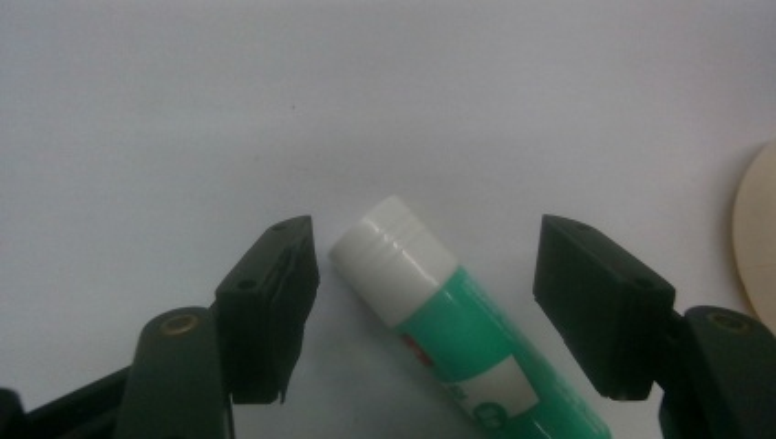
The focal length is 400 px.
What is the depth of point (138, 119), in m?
0.122
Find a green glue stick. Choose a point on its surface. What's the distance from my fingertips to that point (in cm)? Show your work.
Where the fingertips would meet: pixel (422, 245), depth: about 11.4 cm
Green glue stick: pixel (449, 330), depth: about 9.5 cm
Ahead = object depth - fingertip depth = 9.5 - 11.4 = -1.9 cm
Right of the fingertips: about 0.5 cm
Down from the fingertips: about 1.9 cm
Straight-line distance = sqrt(ahead^2 + right^2 + down^2) = sqrt((-1.9)^2 + 0.5^2 + 1.9^2) = 2.7 cm
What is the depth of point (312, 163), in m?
0.126
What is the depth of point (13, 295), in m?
0.107
